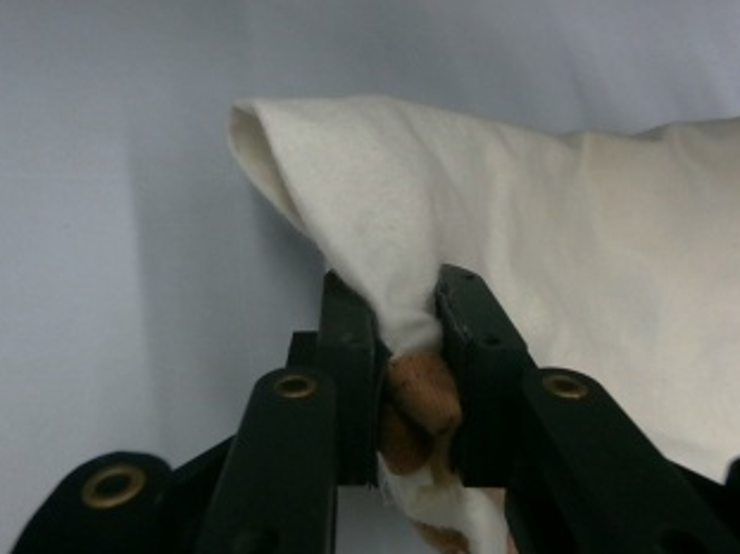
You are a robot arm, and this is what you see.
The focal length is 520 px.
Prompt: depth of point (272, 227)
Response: about 14.2 cm

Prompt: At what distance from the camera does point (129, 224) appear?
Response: about 12.7 cm

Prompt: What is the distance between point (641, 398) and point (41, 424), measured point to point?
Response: about 17.7 cm

